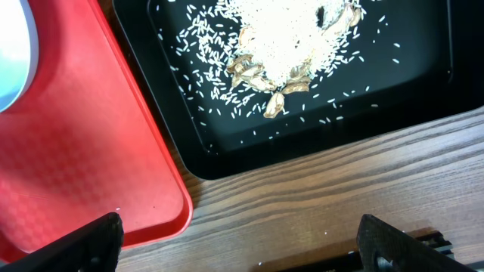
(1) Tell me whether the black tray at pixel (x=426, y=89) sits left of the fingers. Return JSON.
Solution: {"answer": false}
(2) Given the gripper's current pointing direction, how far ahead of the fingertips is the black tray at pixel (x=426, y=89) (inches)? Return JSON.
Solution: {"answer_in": 6.0}
